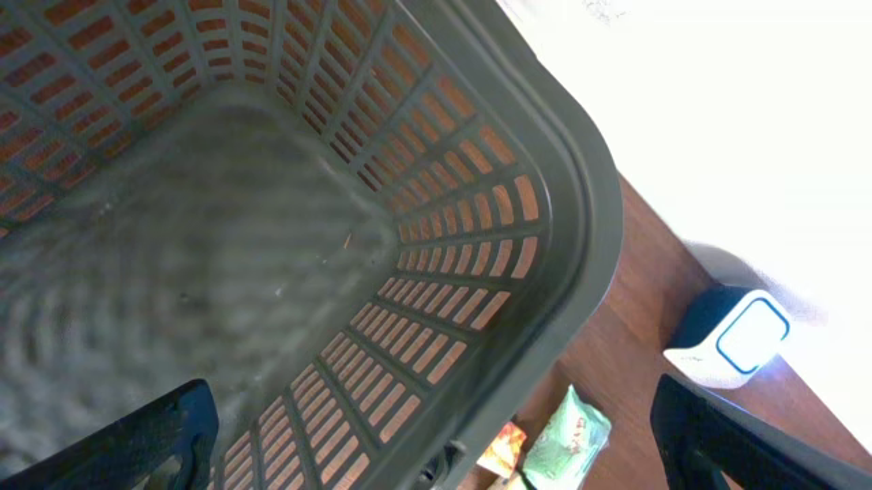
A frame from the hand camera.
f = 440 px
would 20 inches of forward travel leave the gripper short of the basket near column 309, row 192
no
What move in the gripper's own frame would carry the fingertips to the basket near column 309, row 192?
4.8 inches to the left, then 2.6 inches down, then 12.9 inches forward
